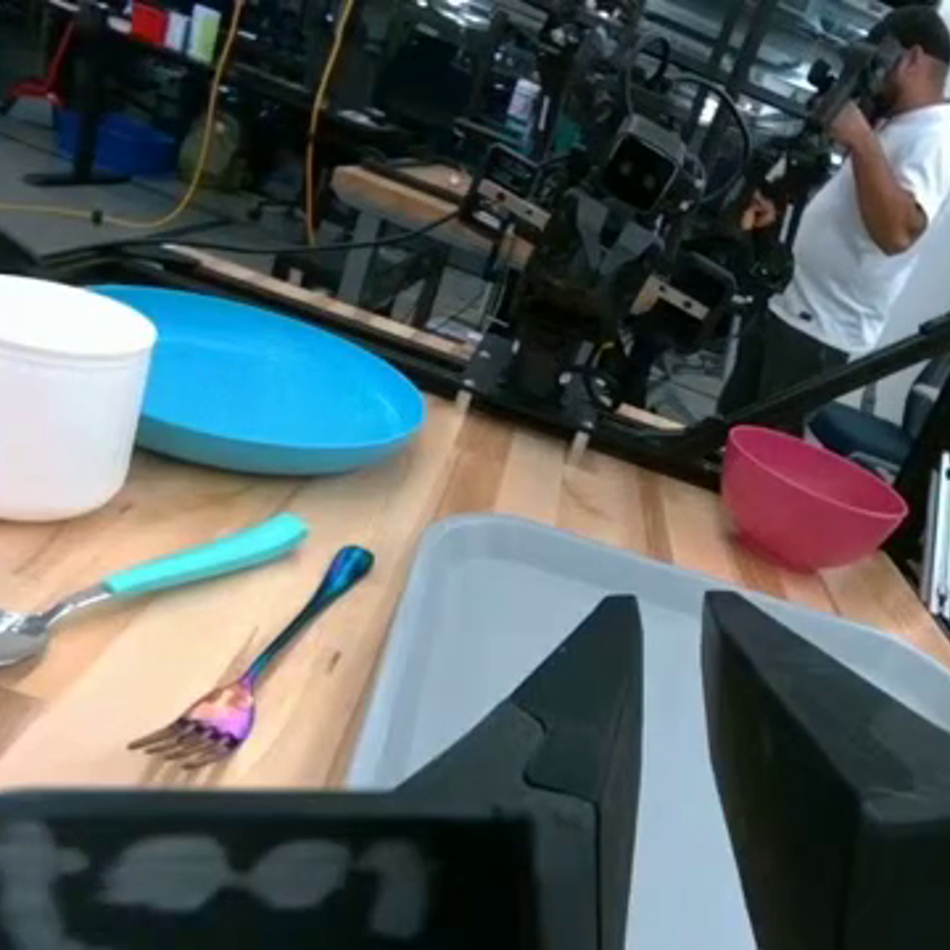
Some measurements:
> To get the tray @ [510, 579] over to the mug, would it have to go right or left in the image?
Left.
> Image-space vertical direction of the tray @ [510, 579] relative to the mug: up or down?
Down.
